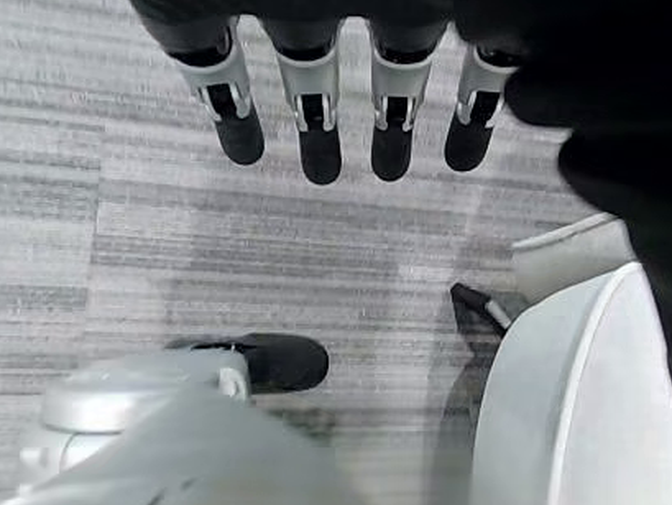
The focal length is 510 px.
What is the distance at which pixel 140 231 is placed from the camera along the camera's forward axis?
557 mm

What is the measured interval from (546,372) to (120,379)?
0.246 meters

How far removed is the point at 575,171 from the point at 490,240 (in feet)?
1.928

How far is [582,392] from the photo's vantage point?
0.293 meters

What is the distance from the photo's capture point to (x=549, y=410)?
30.2 centimetres

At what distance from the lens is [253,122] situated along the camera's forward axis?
0.543 ft

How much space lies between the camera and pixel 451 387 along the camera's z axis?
1.973 ft

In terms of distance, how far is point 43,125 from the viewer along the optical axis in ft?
1.806

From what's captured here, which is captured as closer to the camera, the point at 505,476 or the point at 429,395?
the point at 505,476

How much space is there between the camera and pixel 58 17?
567 mm

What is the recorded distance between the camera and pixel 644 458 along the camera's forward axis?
317 mm

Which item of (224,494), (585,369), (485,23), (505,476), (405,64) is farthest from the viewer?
(505,476)

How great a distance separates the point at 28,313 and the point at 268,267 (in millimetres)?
244

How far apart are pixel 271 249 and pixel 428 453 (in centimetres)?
29.1

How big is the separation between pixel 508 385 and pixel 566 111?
355 millimetres

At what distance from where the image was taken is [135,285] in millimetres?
550

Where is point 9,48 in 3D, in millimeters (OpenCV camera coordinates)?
(-348, -218, 553)

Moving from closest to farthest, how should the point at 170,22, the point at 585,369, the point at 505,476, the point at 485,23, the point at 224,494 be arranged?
the point at 485,23, the point at 170,22, the point at 224,494, the point at 585,369, the point at 505,476

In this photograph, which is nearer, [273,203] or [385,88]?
[385,88]

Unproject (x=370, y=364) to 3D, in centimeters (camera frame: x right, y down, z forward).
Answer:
(4.0, 12.7, 58.7)

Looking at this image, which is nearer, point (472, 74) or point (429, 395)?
point (472, 74)

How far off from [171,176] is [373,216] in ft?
0.767

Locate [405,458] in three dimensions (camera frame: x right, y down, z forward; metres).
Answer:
(0.078, 0.230, 0.581)
